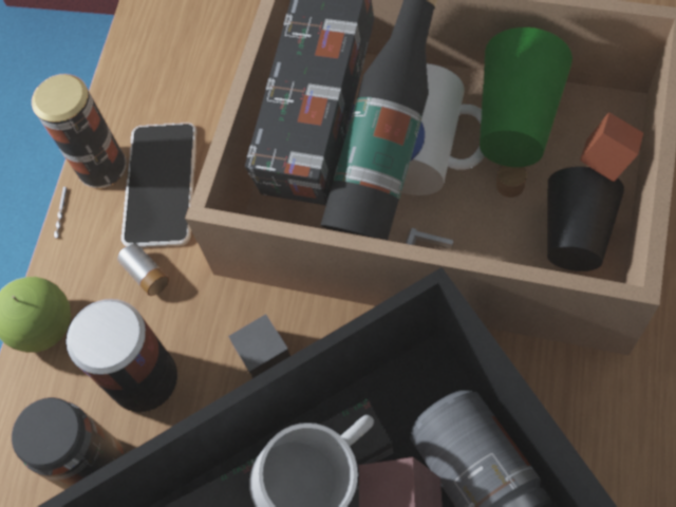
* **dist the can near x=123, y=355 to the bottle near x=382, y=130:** 28.6 cm
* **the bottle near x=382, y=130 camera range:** 78.7 cm
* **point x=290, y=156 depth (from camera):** 79.1 cm
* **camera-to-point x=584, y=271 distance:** 88.0 cm
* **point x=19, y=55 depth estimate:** 223.0 cm
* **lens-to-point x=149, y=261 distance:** 90.2 cm
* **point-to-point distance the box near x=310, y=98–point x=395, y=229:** 17.6 cm
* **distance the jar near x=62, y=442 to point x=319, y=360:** 21.1 cm
